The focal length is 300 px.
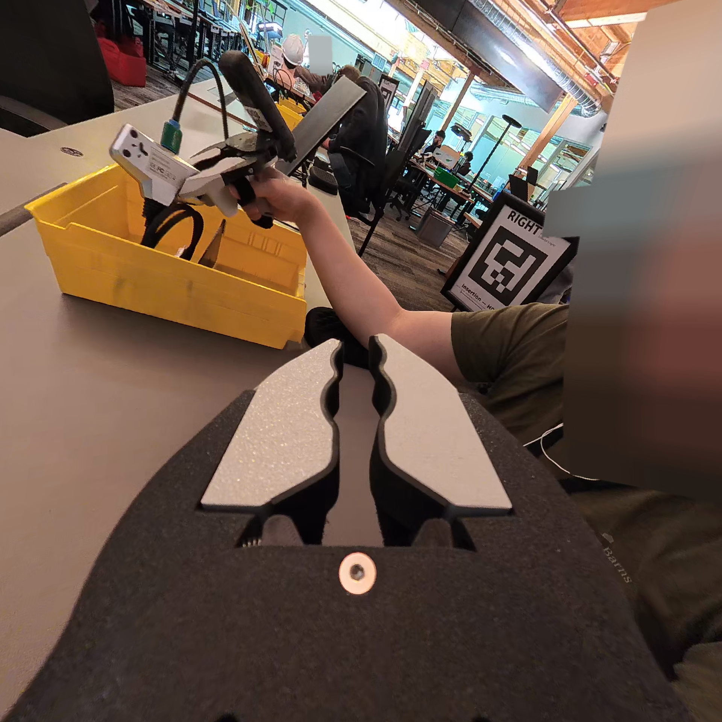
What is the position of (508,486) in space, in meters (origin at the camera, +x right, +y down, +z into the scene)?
(0.033, 0.028, 0.068)

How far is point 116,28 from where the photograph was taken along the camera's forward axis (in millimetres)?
3271

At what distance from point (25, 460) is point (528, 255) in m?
0.909

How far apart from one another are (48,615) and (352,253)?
0.483 m

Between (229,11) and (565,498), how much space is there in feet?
23.527

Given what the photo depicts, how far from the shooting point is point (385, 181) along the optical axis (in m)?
1.936

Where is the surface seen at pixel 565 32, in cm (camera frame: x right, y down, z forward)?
(293.1, -472.0, 435.2)

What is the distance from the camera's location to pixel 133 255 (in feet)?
1.078

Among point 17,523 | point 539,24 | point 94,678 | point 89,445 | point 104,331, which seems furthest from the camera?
point 539,24

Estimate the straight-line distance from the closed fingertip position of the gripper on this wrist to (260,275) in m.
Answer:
0.480

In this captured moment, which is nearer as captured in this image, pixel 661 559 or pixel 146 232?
pixel 661 559

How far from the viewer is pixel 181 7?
4063mm

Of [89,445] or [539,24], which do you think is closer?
[89,445]

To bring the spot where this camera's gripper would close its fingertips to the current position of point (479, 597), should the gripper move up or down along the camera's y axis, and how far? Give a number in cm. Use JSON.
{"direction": "down", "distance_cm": 4.5}

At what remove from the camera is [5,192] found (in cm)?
43.0

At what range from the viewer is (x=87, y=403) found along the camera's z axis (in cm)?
28.7

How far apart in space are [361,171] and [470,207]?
3404 mm

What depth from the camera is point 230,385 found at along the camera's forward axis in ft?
1.221

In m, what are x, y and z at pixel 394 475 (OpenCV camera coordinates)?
(0.008, 0.026, 0.070)

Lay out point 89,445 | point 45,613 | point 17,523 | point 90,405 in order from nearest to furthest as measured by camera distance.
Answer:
point 45,613 < point 17,523 < point 89,445 < point 90,405

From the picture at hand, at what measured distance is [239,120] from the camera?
4.961ft

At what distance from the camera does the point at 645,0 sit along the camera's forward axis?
331.8 cm

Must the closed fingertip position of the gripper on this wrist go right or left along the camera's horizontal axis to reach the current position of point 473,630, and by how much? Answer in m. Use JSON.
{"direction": "right", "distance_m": 0.017}

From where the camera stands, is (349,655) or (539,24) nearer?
(349,655)

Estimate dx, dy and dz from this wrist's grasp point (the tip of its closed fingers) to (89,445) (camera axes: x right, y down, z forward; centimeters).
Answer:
(-23.6, 8.2, 12.0)

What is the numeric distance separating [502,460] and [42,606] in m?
0.296

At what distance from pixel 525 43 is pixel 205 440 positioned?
6.902 meters
